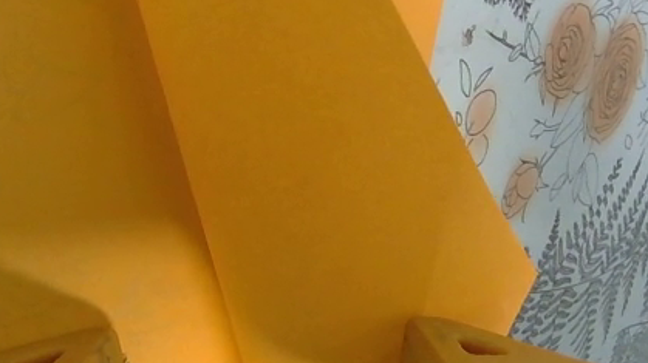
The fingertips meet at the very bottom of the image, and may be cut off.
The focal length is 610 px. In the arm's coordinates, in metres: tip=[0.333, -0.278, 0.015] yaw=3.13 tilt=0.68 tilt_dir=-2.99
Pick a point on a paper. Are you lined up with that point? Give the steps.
Paper: at (17, 207)
Spot straight below the gripper: (214, 317)
Error right in the picture ≈ -0.028 m
Error up in the picture ≈ 0.030 m
Picture right, in the arm's axes = (cos(yaw), sin(yaw)) = (cos(3.13), sin(3.13)) = (-1.000, 0.012)
Picture up, in the arm's axes = (-sin(yaw), cos(yaw)) = (-0.012, -1.000)
Move = error right × picture right + error up × picture up = -0.028 × (-1.000, 0.012) + 0.030 × (-0.012, -1.000) = (0.028, -0.030) m
Target = tip + move = (0.333, -0.278) + (0.028, -0.030) = (0.361, -0.308) m
Length of the move = √(0.028² + (-0.030)²) = 0.041 m
Lined up (within 0.02 m)? 0.041 ≥ 0.02, so no
